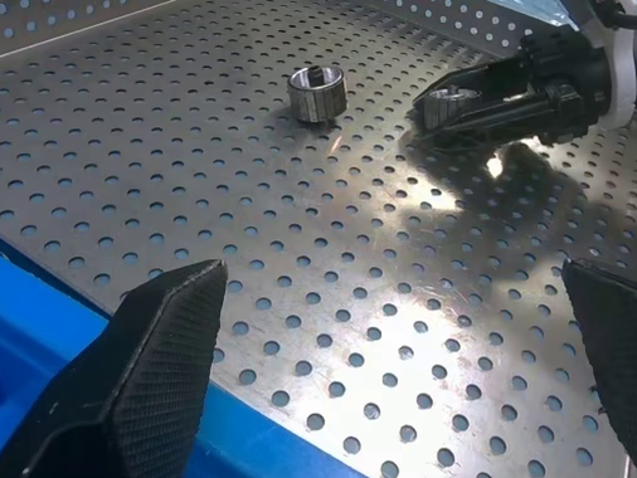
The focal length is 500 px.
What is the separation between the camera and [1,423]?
0.154 metres

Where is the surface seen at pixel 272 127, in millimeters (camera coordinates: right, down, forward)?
(-28, -69, 308)

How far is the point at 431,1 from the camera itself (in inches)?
17.66

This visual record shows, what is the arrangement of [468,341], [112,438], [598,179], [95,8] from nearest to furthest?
[112,438] → [468,341] → [598,179] → [95,8]

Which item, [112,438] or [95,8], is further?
[95,8]

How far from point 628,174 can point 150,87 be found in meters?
0.322

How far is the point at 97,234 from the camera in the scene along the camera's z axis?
9.01 inches

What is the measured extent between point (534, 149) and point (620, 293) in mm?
274

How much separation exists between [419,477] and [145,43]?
344 mm

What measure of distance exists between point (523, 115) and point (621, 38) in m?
0.063

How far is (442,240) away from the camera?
0.830 ft

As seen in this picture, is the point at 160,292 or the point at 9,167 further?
the point at 9,167

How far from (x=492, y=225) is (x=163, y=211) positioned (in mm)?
172

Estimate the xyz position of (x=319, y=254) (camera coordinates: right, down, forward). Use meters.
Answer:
(0.001, 0.008, 0.235)

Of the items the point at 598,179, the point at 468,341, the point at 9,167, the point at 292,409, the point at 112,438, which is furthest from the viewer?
the point at 598,179

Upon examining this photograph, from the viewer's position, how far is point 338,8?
0.460 meters

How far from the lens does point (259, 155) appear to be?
0.286 m

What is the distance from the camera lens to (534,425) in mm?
186

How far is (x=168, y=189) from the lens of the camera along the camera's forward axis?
256mm

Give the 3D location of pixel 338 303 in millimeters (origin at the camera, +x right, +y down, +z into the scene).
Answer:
(9, 28, 217)

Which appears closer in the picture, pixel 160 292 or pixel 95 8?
pixel 160 292

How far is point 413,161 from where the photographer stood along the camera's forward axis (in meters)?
0.299

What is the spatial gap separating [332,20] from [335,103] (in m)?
0.165
